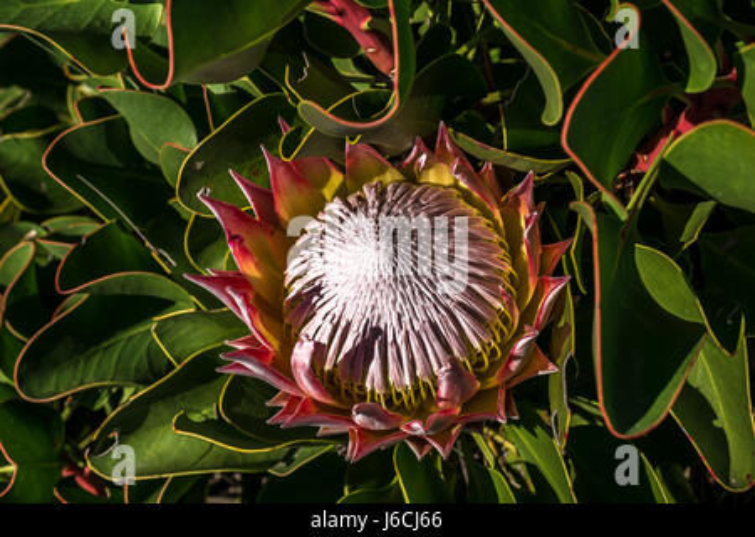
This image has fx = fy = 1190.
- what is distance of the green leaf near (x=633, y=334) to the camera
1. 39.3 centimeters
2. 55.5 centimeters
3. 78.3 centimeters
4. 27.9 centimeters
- 2. 55.5 centimeters
